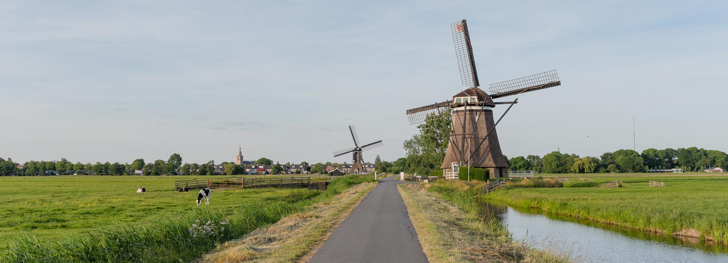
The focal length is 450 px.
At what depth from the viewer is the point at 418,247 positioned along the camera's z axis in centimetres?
1163

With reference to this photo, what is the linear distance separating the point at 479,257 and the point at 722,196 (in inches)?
1072

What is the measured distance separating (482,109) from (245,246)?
44564 mm

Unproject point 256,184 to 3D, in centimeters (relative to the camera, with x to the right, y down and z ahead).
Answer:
(-1335, 654, 5559)

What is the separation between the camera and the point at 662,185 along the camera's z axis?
44344 mm

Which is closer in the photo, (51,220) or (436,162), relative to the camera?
(51,220)

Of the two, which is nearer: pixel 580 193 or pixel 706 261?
pixel 706 261

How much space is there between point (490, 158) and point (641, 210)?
100 ft

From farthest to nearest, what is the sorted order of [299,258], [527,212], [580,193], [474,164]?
[474,164] → [580,193] → [527,212] → [299,258]

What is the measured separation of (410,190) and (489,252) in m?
26.7

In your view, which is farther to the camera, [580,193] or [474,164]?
[474,164]

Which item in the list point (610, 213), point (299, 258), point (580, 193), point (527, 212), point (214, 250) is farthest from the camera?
point (580, 193)

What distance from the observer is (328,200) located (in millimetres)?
31297

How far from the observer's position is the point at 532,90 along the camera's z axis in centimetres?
5100

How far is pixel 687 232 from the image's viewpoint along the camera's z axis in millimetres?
18172

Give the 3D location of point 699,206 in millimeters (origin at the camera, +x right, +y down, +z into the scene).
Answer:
(17170, 3824, 22922)

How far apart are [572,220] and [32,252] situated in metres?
23.4

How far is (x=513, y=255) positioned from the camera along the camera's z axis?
12.2 meters

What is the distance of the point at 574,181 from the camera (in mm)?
54438

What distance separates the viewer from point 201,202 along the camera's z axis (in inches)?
1212

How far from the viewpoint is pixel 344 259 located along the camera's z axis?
33.6ft

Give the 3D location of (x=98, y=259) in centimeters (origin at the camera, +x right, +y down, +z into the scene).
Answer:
(-654, 316, 1105)

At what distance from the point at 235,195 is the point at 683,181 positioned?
178 ft
